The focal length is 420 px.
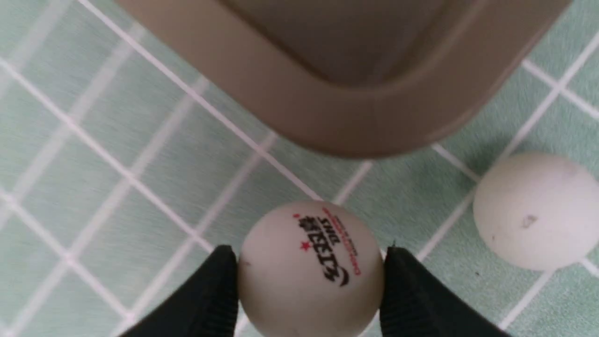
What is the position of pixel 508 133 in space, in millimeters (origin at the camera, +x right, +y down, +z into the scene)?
(81, -16, 166)

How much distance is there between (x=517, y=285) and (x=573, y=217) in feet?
0.149

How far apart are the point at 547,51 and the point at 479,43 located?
0.109m

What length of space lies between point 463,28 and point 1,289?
216mm

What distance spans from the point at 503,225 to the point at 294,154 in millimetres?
83

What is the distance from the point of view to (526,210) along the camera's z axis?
0.129 metres

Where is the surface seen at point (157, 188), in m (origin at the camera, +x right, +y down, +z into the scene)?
(-0.063, 0.006, 0.185)

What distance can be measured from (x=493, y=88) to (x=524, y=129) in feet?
0.324

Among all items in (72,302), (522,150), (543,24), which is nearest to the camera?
(543,24)

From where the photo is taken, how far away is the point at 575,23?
0.543 ft

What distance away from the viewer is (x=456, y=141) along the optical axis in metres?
0.168

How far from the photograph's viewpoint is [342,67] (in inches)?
6.73

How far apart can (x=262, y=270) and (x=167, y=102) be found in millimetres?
117

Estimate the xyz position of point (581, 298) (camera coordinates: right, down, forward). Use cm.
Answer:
(10.4, 4.6, 15.7)

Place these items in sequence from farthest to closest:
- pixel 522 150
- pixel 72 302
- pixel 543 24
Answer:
pixel 72 302 → pixel 522 150 → pixel 543 24

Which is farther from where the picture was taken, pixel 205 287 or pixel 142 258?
pixel 142 258

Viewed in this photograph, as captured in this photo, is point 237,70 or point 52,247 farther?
point 52,247

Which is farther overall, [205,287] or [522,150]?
[522,150]

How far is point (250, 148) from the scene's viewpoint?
0.180 meters

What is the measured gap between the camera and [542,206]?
127 millimetres

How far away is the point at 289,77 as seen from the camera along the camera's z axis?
0.280ft

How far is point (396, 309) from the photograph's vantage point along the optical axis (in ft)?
0.340

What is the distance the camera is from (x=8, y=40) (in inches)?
7.96
